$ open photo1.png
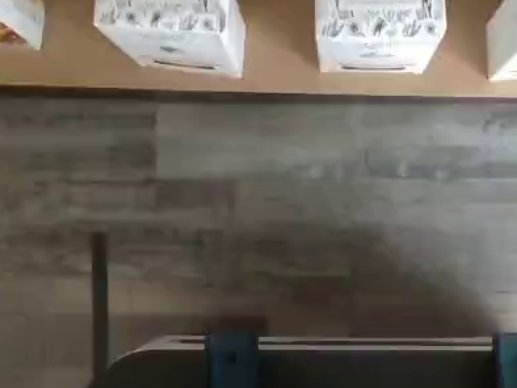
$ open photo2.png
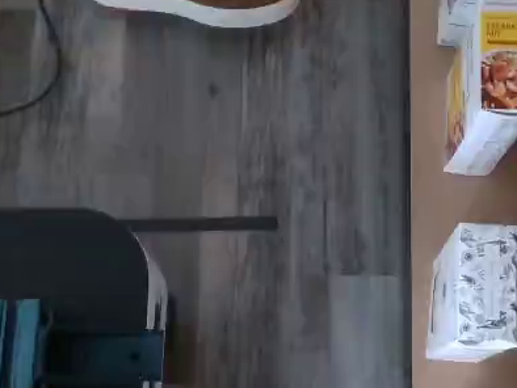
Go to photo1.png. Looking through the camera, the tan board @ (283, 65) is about 0.93 m away.
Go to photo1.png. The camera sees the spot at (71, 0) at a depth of 0.95 m.
